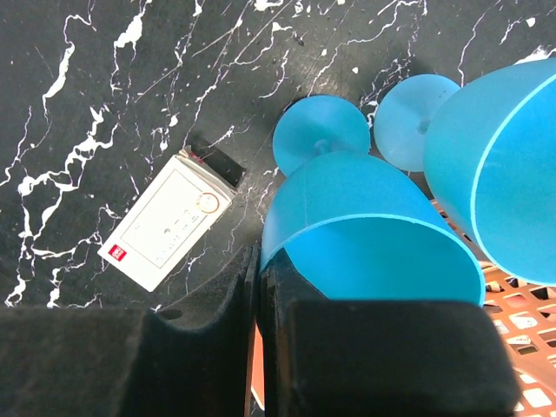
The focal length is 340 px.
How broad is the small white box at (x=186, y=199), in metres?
0.053m

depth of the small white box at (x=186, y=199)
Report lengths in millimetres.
257mm

